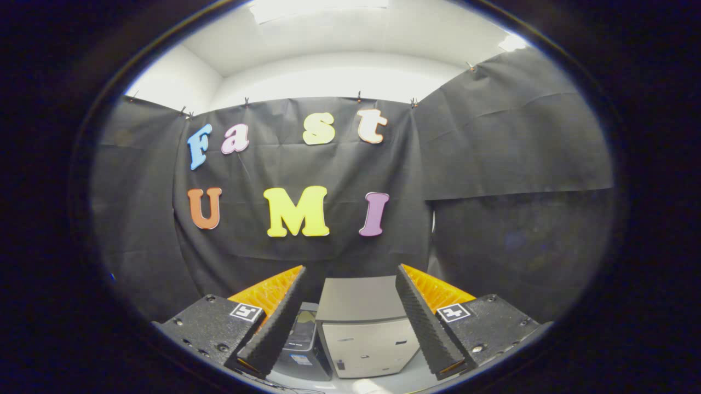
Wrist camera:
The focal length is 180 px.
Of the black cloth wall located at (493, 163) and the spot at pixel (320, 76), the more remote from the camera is the spot at pixel (320, 76).
